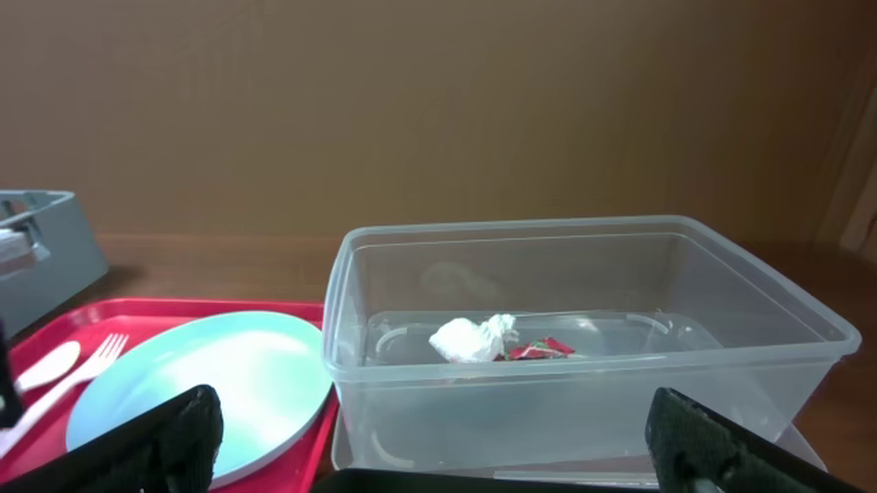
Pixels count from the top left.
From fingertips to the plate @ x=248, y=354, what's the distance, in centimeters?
Approx. 33.9 cm.
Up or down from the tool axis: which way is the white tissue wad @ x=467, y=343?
Down.
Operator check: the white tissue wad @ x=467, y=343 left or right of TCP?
Right.
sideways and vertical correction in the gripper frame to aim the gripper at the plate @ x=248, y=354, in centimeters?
16.4 cm left, 17.6 cm down.
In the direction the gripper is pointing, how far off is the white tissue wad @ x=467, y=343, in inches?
Approx. 8.8 in.
